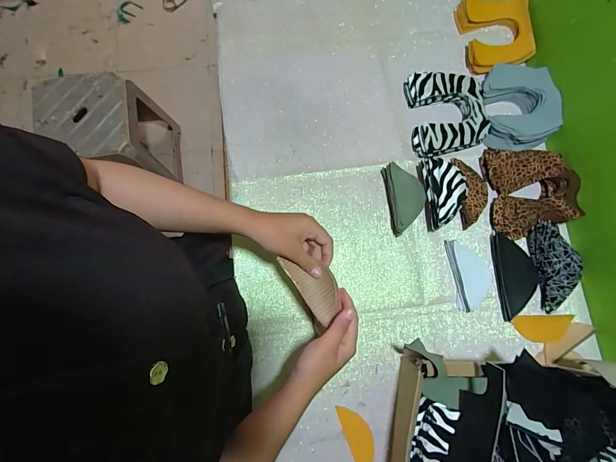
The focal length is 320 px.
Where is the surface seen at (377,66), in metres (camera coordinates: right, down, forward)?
(0.137, -0.326, 0.642)

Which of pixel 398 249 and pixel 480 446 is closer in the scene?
pixel 480 446

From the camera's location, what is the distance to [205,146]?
1382mm

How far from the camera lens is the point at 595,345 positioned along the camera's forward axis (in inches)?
20.74

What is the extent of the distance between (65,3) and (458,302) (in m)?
1.97

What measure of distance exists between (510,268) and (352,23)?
1.824 feet

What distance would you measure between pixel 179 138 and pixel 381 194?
1.09 metres

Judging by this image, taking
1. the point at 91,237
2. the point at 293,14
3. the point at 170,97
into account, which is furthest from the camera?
the point at 170,97

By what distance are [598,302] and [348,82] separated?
1.900 feet

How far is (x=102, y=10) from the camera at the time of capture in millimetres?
1457

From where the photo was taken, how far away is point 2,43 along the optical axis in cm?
135.7

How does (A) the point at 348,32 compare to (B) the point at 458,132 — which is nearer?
(B) the point at 458,132

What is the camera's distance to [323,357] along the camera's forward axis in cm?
37.1

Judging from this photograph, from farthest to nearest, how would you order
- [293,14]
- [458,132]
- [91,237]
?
[293,14], [458,132], [91,237]

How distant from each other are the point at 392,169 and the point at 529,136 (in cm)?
25.5

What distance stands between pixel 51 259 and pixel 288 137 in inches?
18.54

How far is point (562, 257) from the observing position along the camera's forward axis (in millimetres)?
541

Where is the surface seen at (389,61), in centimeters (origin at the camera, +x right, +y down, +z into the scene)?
(16.2, -33.6, 64.2)

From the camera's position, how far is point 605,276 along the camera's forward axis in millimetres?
528

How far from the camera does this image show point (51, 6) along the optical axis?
143.6 centimetres

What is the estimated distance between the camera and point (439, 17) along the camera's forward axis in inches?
25.78

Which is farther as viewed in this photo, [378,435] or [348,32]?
[348,32]

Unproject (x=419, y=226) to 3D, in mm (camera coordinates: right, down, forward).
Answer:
(199, -8, 576)
